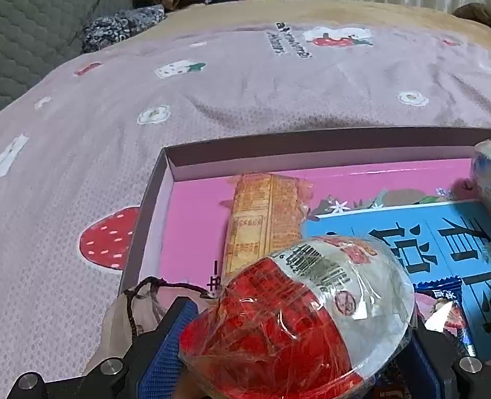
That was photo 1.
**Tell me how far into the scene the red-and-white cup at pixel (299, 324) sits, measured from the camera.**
0.072 meters

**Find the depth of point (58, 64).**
0.734 meters

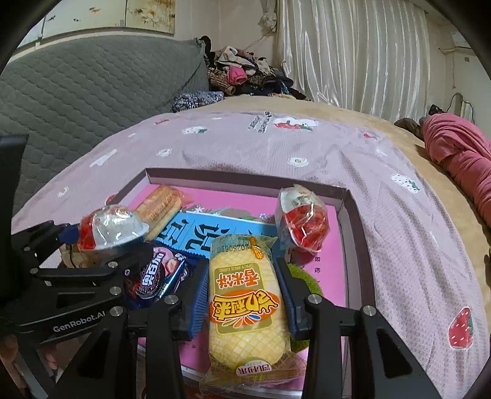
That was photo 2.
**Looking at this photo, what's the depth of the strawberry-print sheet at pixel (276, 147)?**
0.358 meters

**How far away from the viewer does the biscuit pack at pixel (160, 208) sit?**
0.204 meters

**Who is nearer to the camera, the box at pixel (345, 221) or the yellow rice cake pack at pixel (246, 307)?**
the yellow rice cake pack

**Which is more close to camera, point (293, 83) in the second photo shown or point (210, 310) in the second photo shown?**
point (210, 310) in the second photo shown

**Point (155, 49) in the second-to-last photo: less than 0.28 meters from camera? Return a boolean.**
false

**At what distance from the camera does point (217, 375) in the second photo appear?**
0.065 meters

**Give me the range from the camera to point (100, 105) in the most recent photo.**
0.505 meters

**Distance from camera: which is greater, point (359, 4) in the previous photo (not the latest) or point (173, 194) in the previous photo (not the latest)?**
point (359, 4) in the previous photo (not the latest)

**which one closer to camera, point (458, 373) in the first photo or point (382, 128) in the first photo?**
point (458, 373) in the first photo

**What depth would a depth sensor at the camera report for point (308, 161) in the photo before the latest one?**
0.229 meters

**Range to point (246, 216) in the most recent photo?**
0.224 meters

